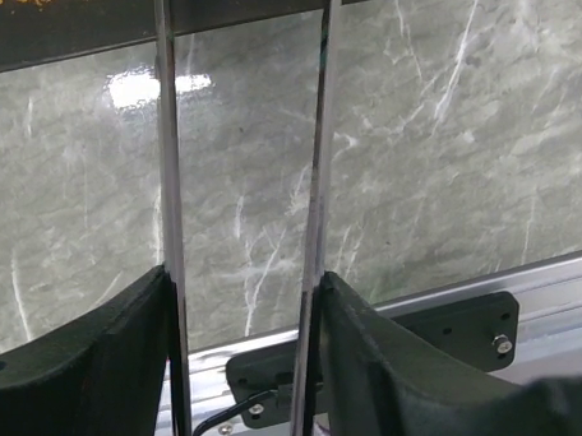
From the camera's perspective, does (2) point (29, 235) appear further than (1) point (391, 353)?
Yes

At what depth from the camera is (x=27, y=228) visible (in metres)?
0.260

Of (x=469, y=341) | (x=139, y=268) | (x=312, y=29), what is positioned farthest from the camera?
(x=469, y=341)

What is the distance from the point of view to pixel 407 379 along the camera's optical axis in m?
0.071

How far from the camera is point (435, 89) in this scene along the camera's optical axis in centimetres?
25.6

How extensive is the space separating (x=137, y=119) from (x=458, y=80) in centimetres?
16.1

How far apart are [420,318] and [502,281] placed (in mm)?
59

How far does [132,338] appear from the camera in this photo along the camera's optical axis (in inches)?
3.97

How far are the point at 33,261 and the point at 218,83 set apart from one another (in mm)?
145

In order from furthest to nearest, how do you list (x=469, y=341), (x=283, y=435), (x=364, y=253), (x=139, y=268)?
(x=283, y=435) → (x=469, y=341) → (x=364, y=253) → (x=139, y=268)

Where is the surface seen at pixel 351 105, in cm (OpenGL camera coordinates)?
(3.0, 5.7, -25.3)

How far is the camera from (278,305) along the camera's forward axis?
0.317m

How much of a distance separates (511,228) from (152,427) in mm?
262

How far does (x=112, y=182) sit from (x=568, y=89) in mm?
244

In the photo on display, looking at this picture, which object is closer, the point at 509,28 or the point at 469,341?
the point at 509,28

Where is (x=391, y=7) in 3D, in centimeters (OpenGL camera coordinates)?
(4.6, 9.7, -23.1)

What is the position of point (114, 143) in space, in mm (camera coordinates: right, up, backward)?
(-88, 37, -243)

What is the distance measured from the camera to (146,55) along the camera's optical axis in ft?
0.734

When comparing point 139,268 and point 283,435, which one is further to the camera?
point 283,435

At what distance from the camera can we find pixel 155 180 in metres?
0.257

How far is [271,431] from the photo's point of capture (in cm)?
38.1

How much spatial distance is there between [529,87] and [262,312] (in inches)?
7.83

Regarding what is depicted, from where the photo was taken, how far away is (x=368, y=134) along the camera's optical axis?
0.264m
